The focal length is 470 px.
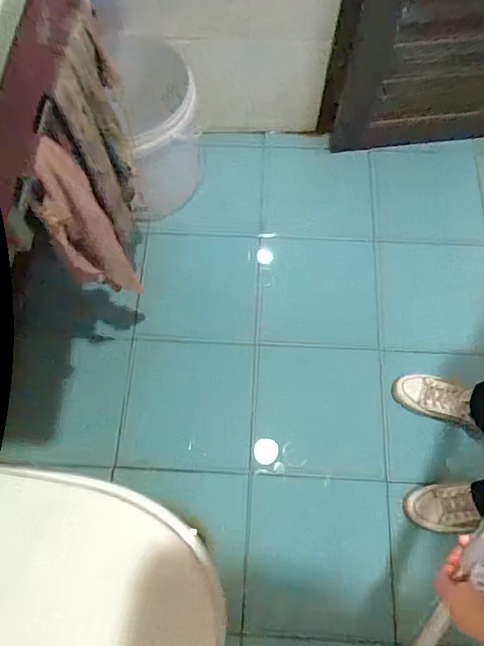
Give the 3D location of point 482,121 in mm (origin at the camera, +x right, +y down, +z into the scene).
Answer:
(663, -554, 1282)

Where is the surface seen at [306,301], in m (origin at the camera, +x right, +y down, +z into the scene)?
(0.165, -0.054, 1.191)

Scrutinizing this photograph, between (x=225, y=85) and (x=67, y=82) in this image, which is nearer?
(x=67, y=82)

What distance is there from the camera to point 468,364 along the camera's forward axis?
1.102 m

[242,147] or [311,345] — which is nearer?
[311,345]

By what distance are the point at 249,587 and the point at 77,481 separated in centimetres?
51.2

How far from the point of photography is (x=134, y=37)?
1.090 meters

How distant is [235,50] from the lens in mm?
1146

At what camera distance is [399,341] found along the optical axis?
43.37 inches

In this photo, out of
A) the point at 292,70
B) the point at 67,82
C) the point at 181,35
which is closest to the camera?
the point at 67,82

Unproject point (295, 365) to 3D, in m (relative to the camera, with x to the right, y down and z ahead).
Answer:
(0.126, 0.101, 1.107)

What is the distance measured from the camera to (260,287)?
1.165m

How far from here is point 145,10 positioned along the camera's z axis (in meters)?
1.007

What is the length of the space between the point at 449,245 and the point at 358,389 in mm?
458

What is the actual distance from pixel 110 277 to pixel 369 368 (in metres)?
0.630

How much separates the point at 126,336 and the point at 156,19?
2.339 feet

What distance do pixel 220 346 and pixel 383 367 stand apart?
0.388 meters

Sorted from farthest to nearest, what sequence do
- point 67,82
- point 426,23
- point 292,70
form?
1. point 292,70
2. point 426,23
3. point 67,82

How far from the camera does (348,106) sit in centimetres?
120.0

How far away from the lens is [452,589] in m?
0.456

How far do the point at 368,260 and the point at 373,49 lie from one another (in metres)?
0.478

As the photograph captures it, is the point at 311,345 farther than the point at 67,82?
Yes

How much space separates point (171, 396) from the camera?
1.105m
